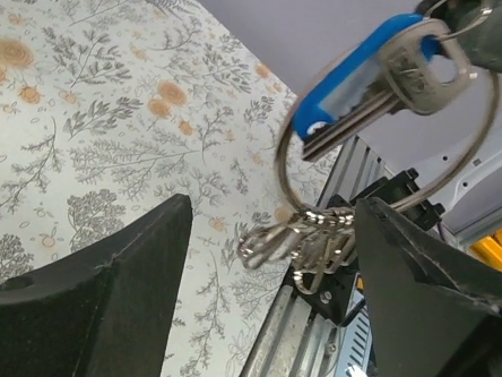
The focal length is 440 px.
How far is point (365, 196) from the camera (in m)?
0.489
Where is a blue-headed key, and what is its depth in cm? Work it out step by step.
Pixel: (386, 77)
Endpoints: (295, 112), (458, 46)
Apparent size = √((458 − 295)² + (112 − 46)²) = 176 px
True size ≈ 4.7 cm
Distance = focal length × true size / apparent size = 440 × 4.7 / 176 = 11.8 cm
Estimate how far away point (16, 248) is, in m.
0.330
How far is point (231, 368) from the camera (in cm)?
38.4
